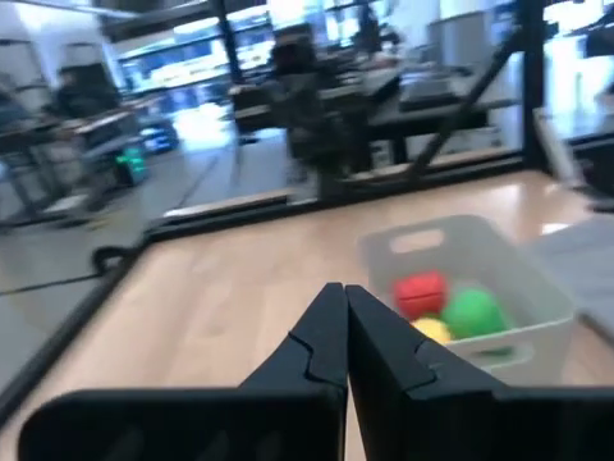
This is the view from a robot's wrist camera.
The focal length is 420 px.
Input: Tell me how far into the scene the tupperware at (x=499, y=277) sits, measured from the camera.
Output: 0.41 metres
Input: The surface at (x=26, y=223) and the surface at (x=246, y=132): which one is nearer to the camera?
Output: the surface at (x=246, y=132)
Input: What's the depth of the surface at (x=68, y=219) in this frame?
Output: 3.77 metres
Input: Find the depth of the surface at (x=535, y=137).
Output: 0.71 metres
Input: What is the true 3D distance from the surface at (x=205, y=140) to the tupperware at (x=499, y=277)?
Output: 4.47 metres
